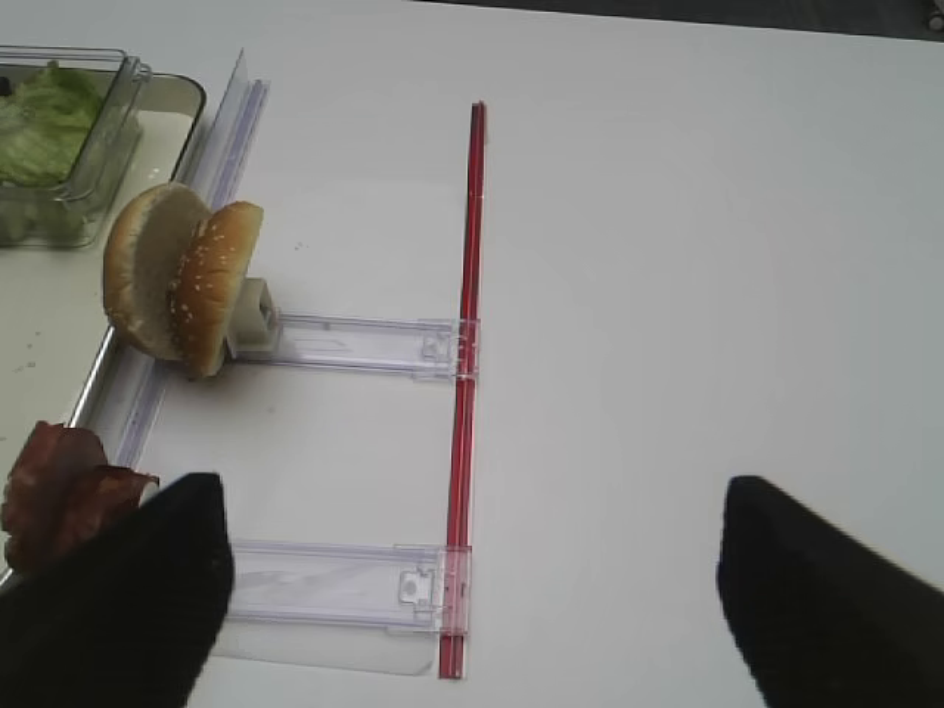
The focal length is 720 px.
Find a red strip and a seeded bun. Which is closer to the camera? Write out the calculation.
Red strip: at (460, 483), depth ~ 36.3 cm
Seeded bun: at (208, 283), depth ~ 32.7 cm
Comparison: 32.7 < 36.3
Closer to the camera: seeded bun
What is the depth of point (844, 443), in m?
0.39
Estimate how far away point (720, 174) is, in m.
0.52
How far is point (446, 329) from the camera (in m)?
0.42
